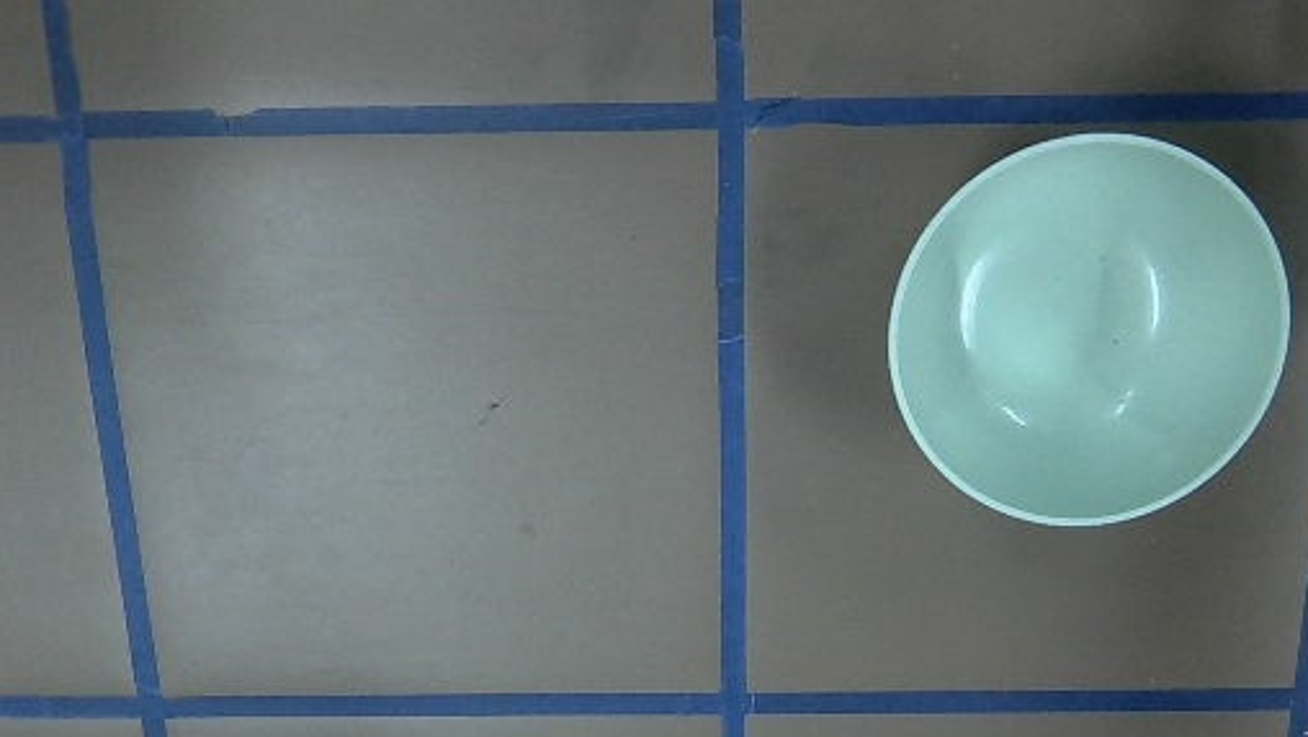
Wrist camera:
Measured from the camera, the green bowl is 17.9 inches away.
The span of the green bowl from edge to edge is 5.3 inches.
